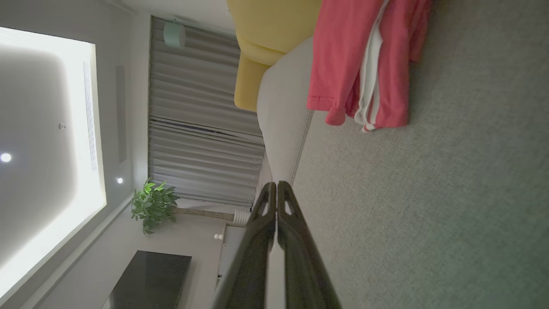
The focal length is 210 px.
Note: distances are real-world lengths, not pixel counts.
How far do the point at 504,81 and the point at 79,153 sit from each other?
375.2 cm

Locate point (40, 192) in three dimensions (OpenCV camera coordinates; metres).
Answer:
(-2.596, 0.228, 2.222)

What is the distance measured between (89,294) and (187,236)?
133.7cm

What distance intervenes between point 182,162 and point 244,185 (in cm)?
124.5

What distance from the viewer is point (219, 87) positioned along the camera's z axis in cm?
348.5

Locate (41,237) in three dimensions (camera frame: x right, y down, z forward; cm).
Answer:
(-268.5, 76.0, 228.9)

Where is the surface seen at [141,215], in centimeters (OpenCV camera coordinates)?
(-209.9, 68.7, 328.8)

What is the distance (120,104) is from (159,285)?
2689mm

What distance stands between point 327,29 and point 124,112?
13.303ft

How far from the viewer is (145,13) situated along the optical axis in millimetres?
2908

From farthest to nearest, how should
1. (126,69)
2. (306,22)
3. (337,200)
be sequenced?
1. (126,69)
2. (306,22)
3. (337,200)

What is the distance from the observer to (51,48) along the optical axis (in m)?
1.981

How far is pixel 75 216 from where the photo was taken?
2721 millimetres

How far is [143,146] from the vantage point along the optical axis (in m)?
3.699

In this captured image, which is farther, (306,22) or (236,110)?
(236,110)

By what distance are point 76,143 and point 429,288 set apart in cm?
366.4

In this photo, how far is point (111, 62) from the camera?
278.7cm

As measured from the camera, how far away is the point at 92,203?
9.914 ft

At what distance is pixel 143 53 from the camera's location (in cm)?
311.7

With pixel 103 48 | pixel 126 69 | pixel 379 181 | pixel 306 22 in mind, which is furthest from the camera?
pixel 126 69

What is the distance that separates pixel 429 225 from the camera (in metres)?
0.133

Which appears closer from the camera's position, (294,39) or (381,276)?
(381,276)

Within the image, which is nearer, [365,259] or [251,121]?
[365,259]
